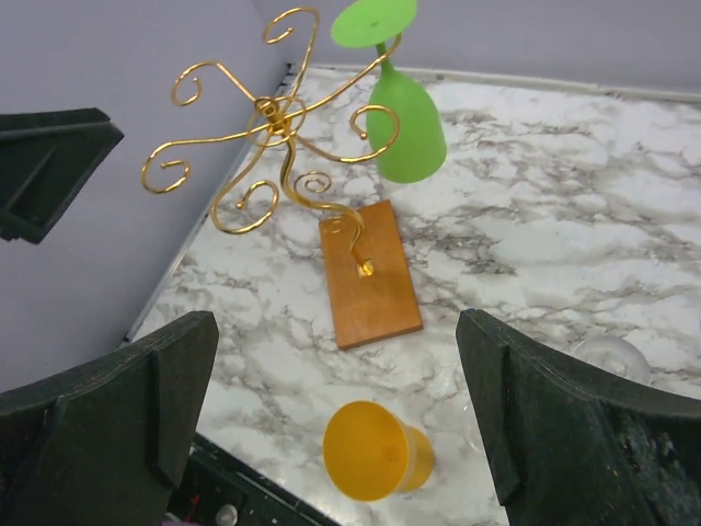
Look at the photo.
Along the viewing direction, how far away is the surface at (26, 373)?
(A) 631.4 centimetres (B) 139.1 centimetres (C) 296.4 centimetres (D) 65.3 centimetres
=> D
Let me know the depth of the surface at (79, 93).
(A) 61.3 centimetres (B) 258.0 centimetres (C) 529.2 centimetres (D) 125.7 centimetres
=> A
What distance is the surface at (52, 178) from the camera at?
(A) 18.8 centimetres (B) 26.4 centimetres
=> B
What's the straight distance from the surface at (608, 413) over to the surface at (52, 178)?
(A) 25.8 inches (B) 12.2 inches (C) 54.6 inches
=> B
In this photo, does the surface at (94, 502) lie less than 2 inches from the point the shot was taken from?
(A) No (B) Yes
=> A
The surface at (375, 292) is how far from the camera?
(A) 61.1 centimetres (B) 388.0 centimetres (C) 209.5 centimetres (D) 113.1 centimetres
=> A
